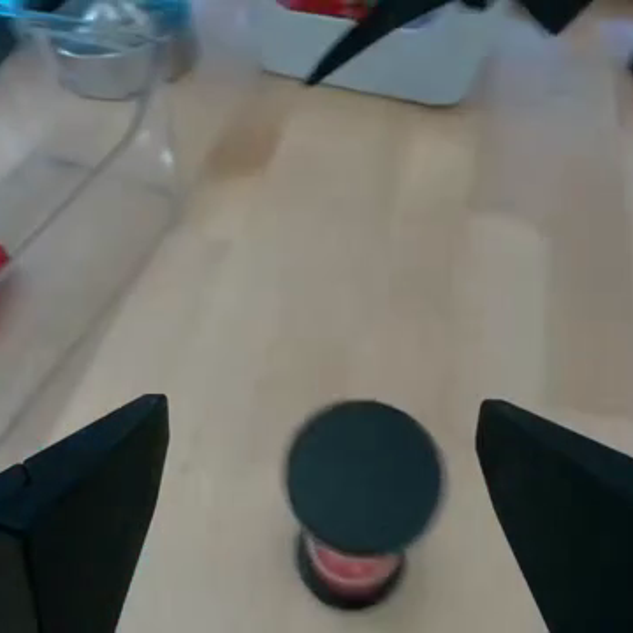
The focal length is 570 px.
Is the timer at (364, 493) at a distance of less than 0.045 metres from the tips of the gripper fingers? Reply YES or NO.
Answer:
NO
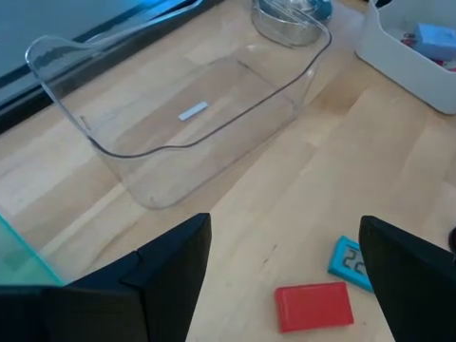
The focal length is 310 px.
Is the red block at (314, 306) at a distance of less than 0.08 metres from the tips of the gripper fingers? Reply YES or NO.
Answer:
NO
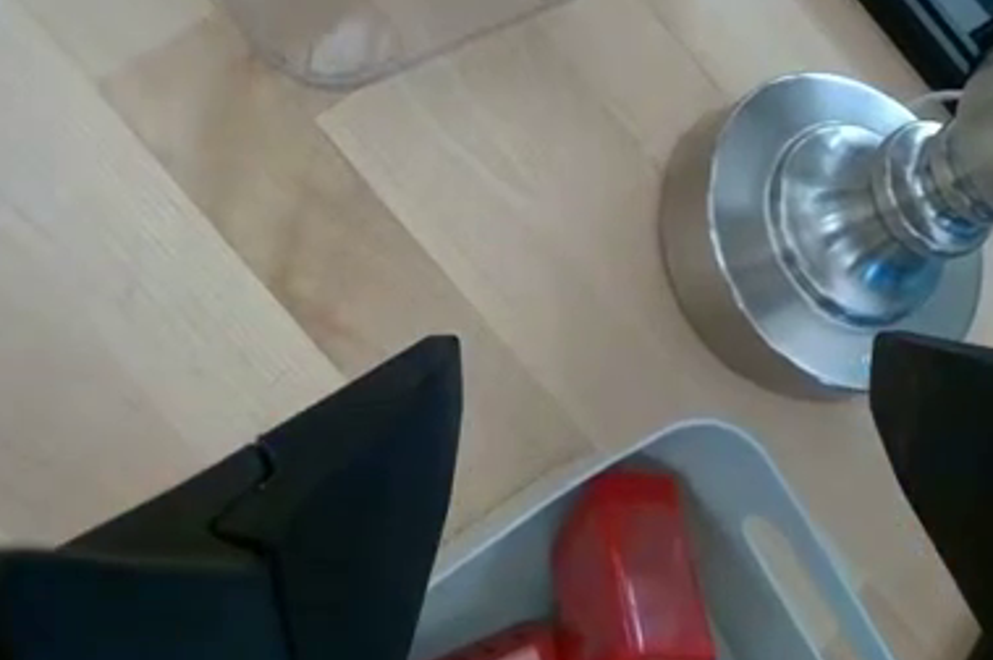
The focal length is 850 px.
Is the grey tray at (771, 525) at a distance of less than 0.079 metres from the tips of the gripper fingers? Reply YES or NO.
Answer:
NO
